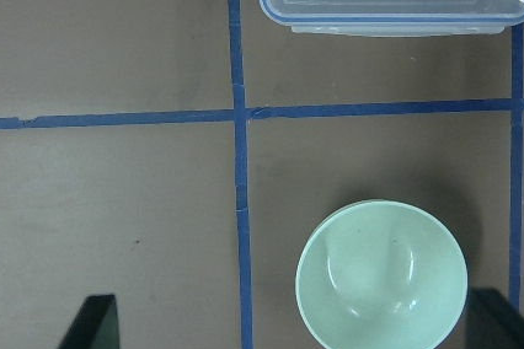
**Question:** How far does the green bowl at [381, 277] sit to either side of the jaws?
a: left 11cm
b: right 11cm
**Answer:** b: right 11cm

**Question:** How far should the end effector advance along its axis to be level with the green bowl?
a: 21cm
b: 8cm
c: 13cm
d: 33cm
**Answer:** d: 33cm

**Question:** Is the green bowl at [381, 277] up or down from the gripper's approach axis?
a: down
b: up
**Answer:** a: down

